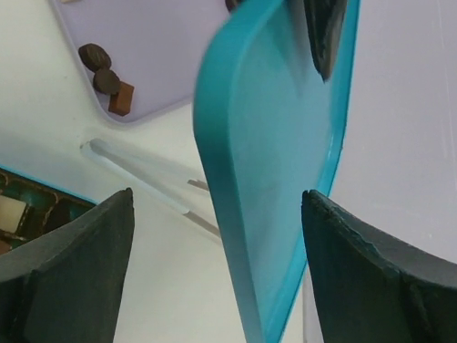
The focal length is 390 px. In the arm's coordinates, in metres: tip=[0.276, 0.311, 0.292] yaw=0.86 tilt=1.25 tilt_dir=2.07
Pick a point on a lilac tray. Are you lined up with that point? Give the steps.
Lilac tray: pixel (137, 15)
Where the gripper would land, going straight down: (216, 197)
Error right in the picture ≈ 0.138 m (as if seen from straight overhead; perspective puts the point's pixel left of the landing spot)
Error up in the picture ≈ 0.248 m
Picture right, in the arm's axes = (cos(yaw), sin(yaw)) = (cos(0.86), sin(0.86)) = (0.652, 0.758)
Picture up, in the arm's axes = (-sin(yaw), cos(yaw)) = (-0.758, 0.652)
Move = error right · picture right + error up · picture up = 0.138 · (0.652, 0.758) + 0.248 · (-0.758, 0.652) = (-0.098, 0.266) m
Target = tip + move = (0.276, 0.311) + (-0.098, 0.266) = (0.178, 0.577) m
Length of the move = √((-0.098)² + 0.266²) = 0.283 m
Lined up (within 0.02 m)? 0.283 ≥ 0.02, so no
